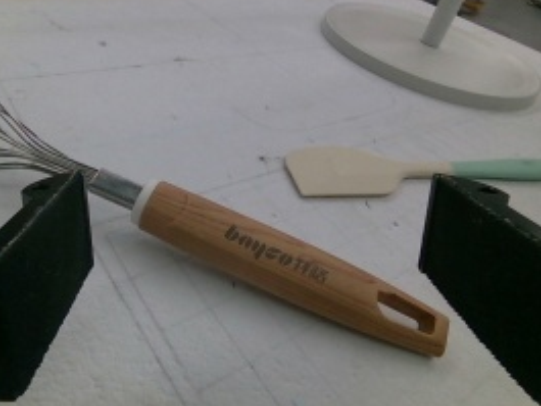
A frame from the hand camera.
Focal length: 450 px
(1) Give the true size of the wooden handle near (239, 245) along its longest axis. (Unit: millimetres) No need to be exact. Reply in plain English.
Solution: About 122 mm.
(2) How wide should I open the fingers to get around the wooden handle near (239, 245)? (Unit: millimetres) No need to be exact. Reply in plain English.
Solution: 21 mm or so.
(3) what is distance of the wooden handle near (239, 245) to the camera
(Unit: millimetres) No need to be exact. Reply in plain English.
Solution: Approximately 159 mm.
